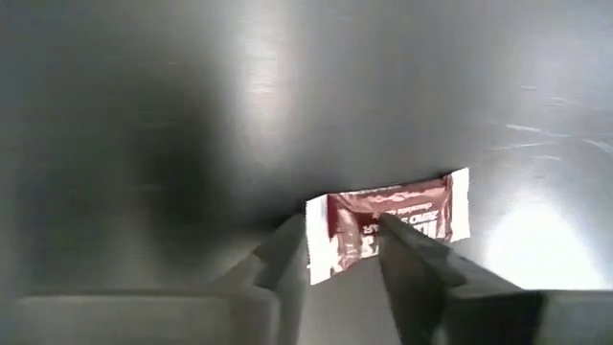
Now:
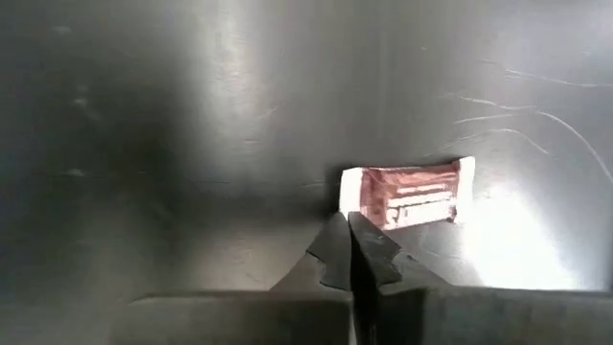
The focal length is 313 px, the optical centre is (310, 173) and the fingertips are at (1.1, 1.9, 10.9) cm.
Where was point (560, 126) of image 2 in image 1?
[604, 152]
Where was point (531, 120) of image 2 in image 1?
[573, 148]
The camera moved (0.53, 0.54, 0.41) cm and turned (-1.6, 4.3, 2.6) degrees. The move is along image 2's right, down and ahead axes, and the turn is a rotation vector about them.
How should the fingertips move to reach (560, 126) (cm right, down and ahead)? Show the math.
Same point in image 1: (604, 152)
Lens distortion: small
With the camera's turn undone = (604, 152) rotated by (1.6, -4.3, -2.6) degrees = (562, 133)
Shift in y = 133 - 126 = 7 px, too small to triangulate
Depth: about 18.8 cm
Right of the camera: about 15.2 cm
Down from the camera: about -2.9 cm
Offset = (right, down, depth) - fingertips = (15.2, -2.9, 18.8) - (1.1, 1.9, 10.9) = (14.1, -4.8, 7.9) cm
Between the fingers? no
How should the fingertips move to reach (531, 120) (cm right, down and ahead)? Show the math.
Same point in image 1: (573, 148)
Lens distortion: small, but the shift is too small to rely on once the turn is undone
Depth: about 17.1 cm
Right of the camera = (x - centre x) * depth / focal length = (531 - 310) * 17.1 / 313 = 12.1 cm
Down from the camera = (y - centre y) * depth / focal length = (120 - 173) * 17.1 / 313 = -2.9 cm
Offset = (right, down, depth) - fingertips = (12.1, -2.9, 17.1) - (1.1, 1.9, 10.9) = (11.0, -4.8, 6.2) cm
Between the fingers? no
